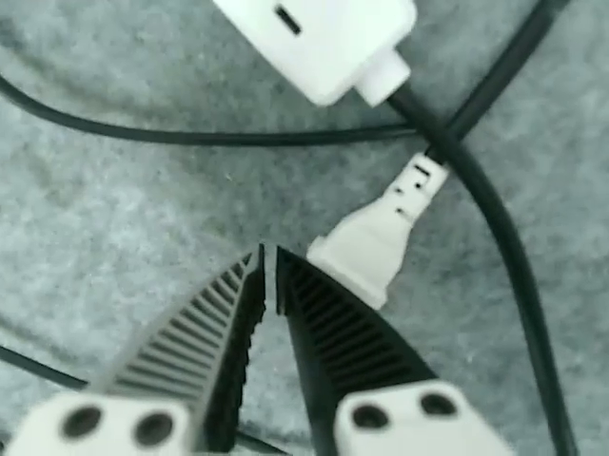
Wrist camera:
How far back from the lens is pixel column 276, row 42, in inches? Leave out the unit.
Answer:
4
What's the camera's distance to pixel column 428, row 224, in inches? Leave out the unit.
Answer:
6
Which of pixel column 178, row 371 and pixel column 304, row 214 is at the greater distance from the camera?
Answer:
pixel column 304, row 214
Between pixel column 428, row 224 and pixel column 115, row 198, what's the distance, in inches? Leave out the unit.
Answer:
4
